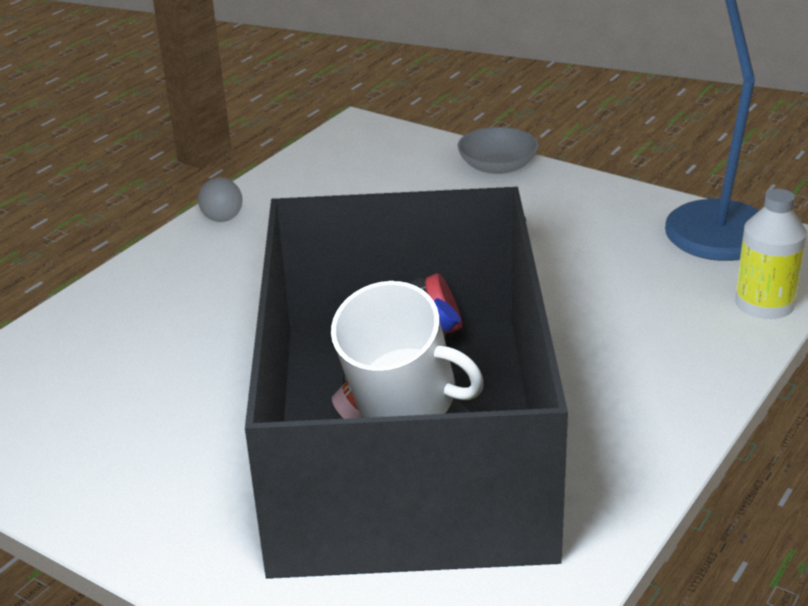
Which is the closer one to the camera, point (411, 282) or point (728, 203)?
point (411, 282)

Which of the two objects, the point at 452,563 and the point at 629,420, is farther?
the point at 629,420

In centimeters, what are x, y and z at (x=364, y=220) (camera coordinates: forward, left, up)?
(134.8, 4.1, 8.7)

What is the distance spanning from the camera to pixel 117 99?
4255 millimetres

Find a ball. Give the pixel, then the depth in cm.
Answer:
(220,199), 160.4 cm

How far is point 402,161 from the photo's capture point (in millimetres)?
1764

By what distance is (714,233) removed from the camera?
5.040 feet

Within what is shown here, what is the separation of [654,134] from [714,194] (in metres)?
0.40

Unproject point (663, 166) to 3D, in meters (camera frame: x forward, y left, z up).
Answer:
(3.716, -0.758, 0.399)

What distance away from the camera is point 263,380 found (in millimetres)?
1123

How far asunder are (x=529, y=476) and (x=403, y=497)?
4.21 inches

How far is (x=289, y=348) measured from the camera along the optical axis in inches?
54.85

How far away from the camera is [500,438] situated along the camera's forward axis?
3.396 ft

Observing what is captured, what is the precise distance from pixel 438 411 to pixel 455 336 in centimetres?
32.7

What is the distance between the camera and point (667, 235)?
156.0 cm

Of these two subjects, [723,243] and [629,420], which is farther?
[723,243]

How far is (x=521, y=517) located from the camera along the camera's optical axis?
1.08 meters

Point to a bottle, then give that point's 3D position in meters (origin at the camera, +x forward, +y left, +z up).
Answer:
[771,258], at (1.372, -0.396, 0.048)

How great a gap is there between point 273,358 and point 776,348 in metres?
0.55
